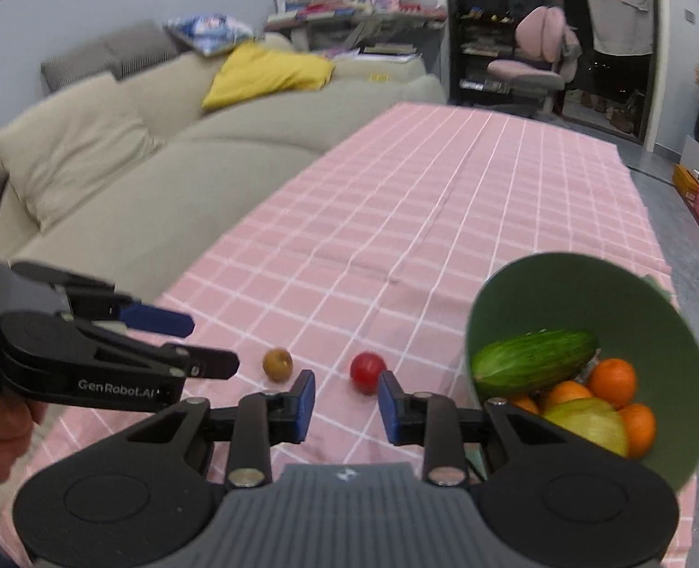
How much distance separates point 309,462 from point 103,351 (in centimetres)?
15.9

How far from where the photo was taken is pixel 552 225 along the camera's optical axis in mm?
391

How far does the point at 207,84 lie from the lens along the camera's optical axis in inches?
41.25

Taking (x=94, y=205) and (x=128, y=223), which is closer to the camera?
(x=128, y=223)

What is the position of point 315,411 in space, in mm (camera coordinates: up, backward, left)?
(-96, -245, 26)

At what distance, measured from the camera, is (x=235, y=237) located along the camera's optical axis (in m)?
0.431

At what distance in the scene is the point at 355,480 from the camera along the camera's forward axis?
5.2 centimetres

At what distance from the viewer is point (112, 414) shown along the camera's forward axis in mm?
249

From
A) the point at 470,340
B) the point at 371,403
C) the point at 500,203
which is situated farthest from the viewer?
the point at 500,203

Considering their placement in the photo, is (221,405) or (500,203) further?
(500,203)

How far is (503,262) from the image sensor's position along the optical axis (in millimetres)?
346

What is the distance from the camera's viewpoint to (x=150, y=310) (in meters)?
0.195

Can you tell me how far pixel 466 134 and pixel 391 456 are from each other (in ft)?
2.120

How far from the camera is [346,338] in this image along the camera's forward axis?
11.55 inches

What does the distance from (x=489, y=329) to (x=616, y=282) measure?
122 millimetres

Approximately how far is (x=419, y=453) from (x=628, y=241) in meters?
0.411

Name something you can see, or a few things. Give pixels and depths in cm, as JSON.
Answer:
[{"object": "yellow-green fruit", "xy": [590, 424], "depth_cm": 13.0}, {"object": "cucumber", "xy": [533, 362], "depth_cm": 17.1}]

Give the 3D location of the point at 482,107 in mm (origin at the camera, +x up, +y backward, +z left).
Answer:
(1172, -1922, -874)
